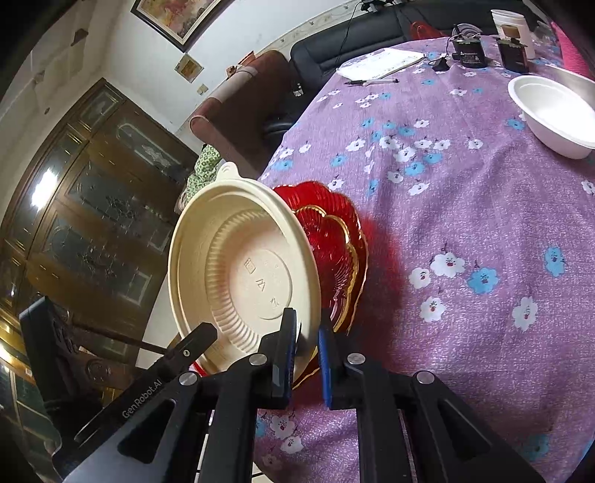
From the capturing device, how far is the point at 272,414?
5.93 inches

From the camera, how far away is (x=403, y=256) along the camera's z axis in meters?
0.163

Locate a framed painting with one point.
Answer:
(174,14)

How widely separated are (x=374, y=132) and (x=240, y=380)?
300 mm

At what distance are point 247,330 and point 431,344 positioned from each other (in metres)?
0.141

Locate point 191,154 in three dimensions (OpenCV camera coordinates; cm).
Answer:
(-163.7, -148.9, 283.7)

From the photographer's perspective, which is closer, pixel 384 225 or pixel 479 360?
pixel 479 360

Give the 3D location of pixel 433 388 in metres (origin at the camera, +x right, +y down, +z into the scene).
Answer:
(0.043, 0.044, 0.057)

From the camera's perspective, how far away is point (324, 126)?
0.338 metres

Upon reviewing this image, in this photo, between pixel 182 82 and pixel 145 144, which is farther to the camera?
pixel 145 144

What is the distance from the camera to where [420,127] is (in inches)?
8.57

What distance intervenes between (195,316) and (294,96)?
1570mm

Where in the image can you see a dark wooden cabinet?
(93,193)

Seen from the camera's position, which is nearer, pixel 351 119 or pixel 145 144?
pixel 351 119

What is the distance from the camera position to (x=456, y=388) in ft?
0.315

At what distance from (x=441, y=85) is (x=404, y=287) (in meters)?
0.329

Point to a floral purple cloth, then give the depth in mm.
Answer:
(464, 222), 145 mm

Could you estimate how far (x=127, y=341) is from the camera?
2.245 ft

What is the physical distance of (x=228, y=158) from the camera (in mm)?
1260

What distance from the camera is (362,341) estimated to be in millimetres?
149
